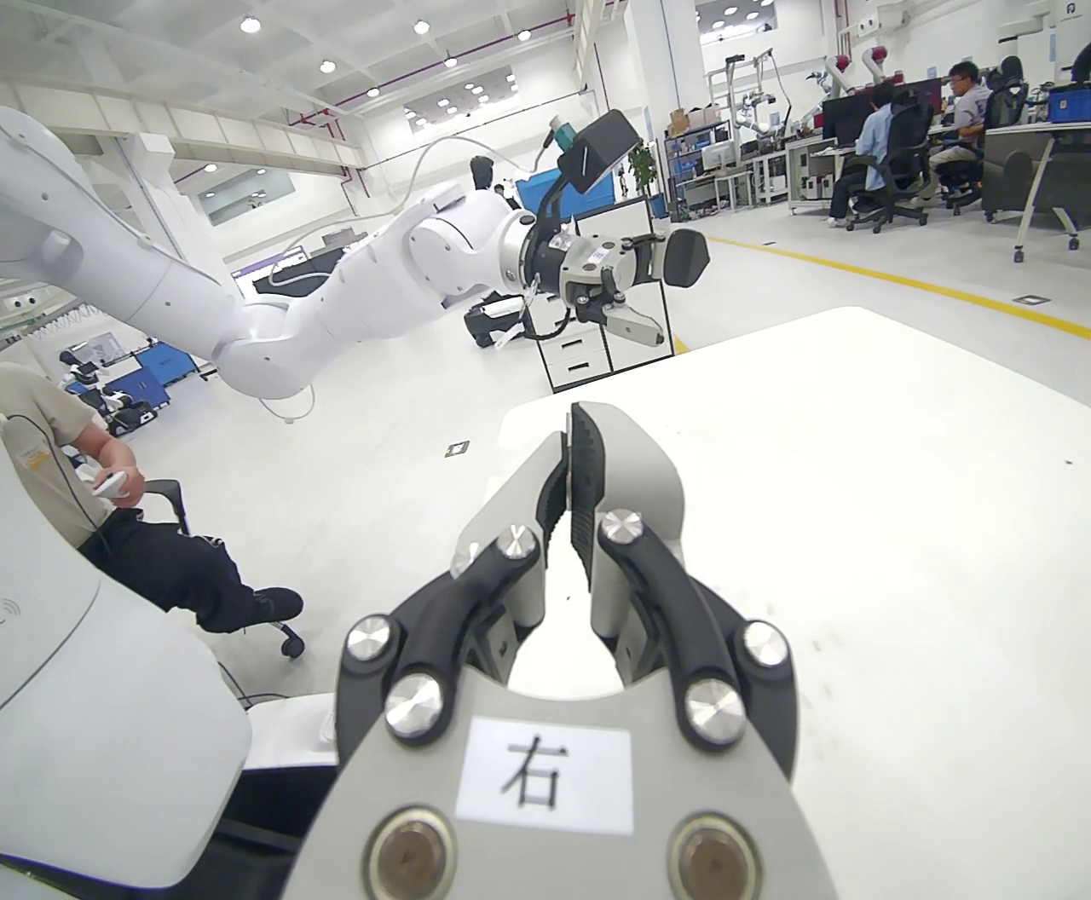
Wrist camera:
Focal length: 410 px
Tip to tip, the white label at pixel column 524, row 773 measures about 2.3 centimeters.
